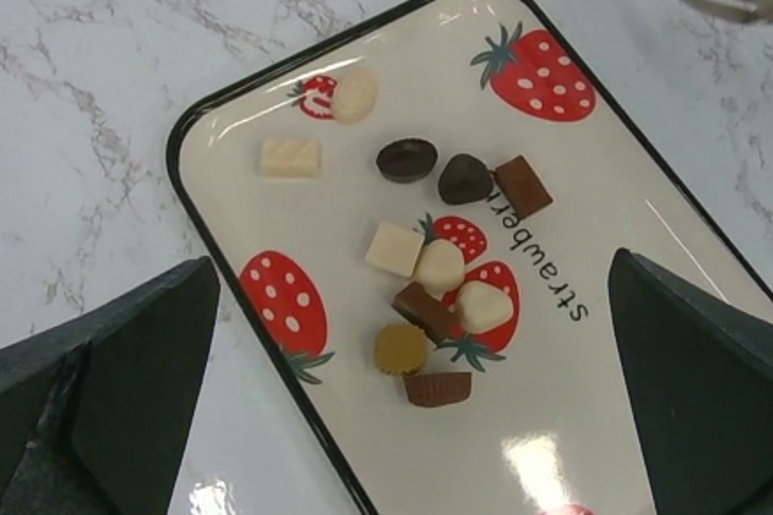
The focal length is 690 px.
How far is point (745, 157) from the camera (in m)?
0.465
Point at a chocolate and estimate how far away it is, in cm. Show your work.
Location: (435, 274)
Edges: (424, 289), (457, 247)
Span in pixels = √((457 - 424)² + (289 - 247)²) = 53 px
Actual span ≈ 3.0 cm
Depth = focal length · actual span / span in pixels = 690 · 3.0 / 53 = 39.1 cm
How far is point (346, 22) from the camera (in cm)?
47.0
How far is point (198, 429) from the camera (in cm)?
36.2
